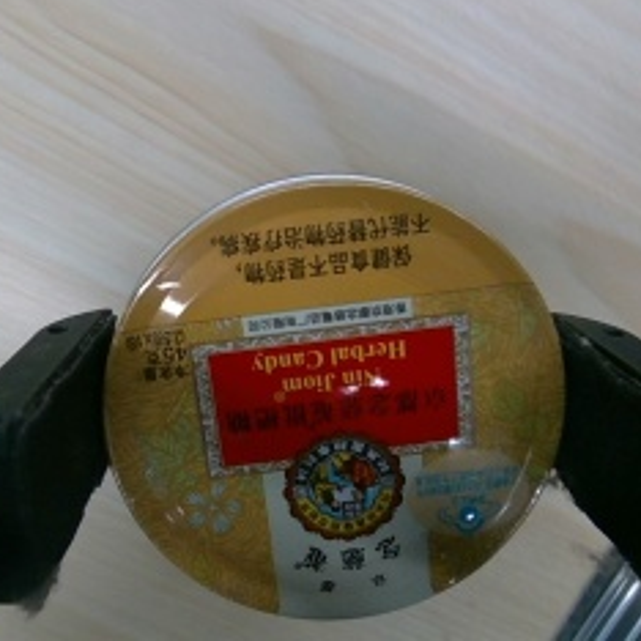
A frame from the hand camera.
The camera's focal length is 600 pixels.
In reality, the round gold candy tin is 6.0 centimetres wide.
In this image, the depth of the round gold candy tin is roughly 7.7 centimetres.
